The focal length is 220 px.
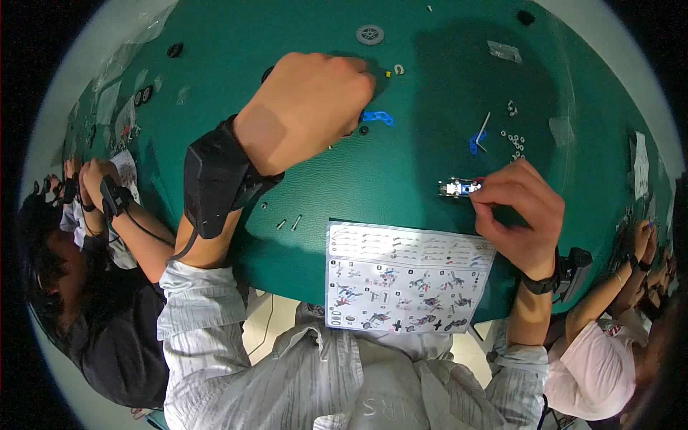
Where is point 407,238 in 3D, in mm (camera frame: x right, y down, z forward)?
(61, 11, 263)

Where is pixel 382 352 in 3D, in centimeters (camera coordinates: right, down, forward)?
(4.6, 22.0, 35.0)

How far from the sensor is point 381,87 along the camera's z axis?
21.6cm

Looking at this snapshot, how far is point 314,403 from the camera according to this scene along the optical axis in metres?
0.195

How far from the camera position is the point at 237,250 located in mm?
301

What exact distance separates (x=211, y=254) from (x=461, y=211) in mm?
297

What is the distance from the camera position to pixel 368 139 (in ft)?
0.769

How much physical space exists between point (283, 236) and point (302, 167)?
0.094 metres

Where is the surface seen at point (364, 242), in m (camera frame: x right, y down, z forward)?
(0.009, 0.016, 0.270)

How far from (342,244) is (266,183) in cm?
14.2

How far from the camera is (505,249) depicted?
17.9 centimetres

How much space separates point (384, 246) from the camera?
0.270m

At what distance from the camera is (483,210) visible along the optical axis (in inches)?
7.27

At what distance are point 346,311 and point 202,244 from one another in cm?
21.6

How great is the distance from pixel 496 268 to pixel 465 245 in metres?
0.070

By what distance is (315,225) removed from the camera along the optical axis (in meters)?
0.271

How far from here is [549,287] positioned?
0.178m
